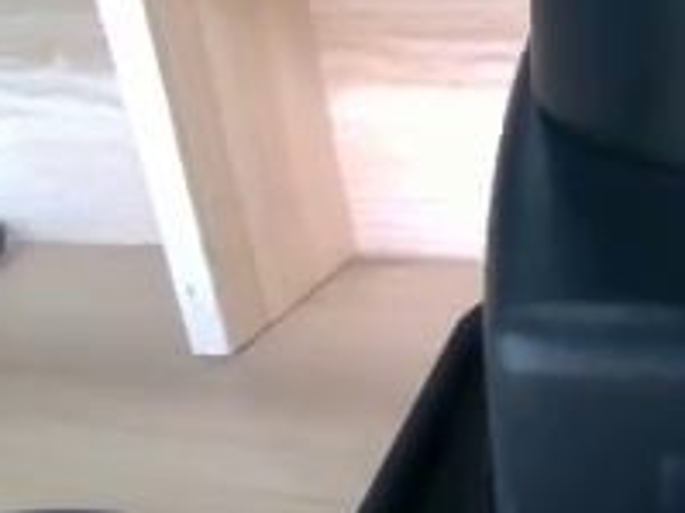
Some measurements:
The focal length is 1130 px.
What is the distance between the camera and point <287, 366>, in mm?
434 millimeters.
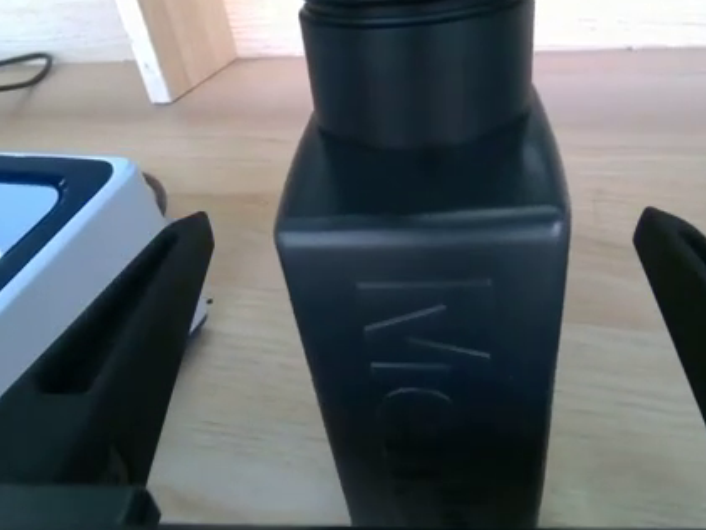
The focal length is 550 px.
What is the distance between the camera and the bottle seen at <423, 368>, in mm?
72 millimeters.
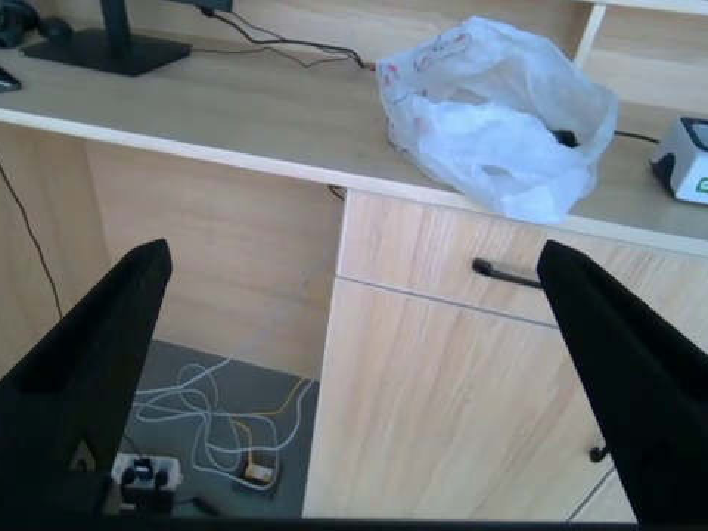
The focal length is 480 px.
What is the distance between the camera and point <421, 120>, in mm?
489 millimeters.
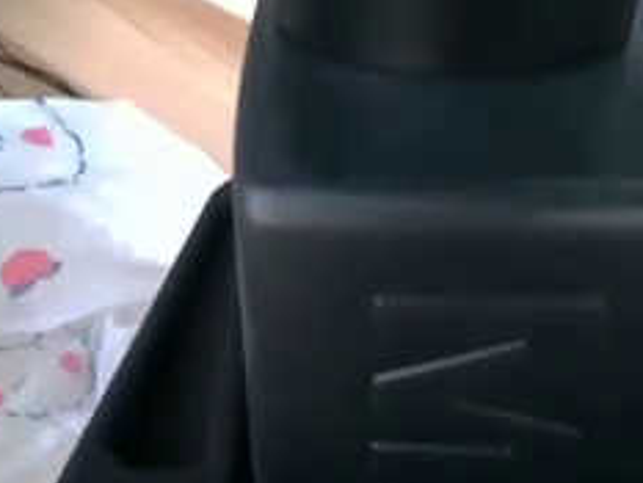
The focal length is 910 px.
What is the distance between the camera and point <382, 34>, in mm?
69 millimeters.
